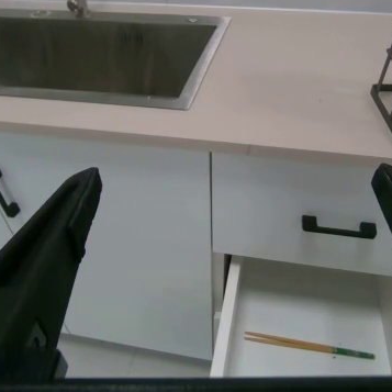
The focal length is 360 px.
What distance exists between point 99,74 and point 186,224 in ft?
1.687

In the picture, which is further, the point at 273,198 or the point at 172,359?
the point at 172,359

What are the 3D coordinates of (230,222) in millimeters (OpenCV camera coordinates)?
(51, 40, 539)

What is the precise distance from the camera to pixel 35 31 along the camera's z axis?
2.785ft

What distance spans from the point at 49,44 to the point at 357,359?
931 millimetres

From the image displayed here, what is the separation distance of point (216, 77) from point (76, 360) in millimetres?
785

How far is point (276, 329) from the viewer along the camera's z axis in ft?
2.179

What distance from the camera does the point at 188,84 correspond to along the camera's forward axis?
1.795ft

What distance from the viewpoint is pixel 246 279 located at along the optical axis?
73.8 centimetres

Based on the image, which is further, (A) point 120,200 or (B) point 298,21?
(B) point 298,21

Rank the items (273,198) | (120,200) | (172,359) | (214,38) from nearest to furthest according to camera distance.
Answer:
(273,198) < (120,200) < (214,38) < (172,359)

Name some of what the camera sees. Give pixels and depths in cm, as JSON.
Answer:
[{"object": "open drawer", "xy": [325, 326], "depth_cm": 66.4}]

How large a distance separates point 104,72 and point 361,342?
80.2cm

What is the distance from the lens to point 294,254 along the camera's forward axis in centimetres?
55.7

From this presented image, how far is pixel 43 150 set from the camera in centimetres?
52.0

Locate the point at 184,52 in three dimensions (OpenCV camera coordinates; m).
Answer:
(-0.026, -0.316, 0.801)

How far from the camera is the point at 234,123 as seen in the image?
46.2 centimetres

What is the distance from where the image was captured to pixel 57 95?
533 mm
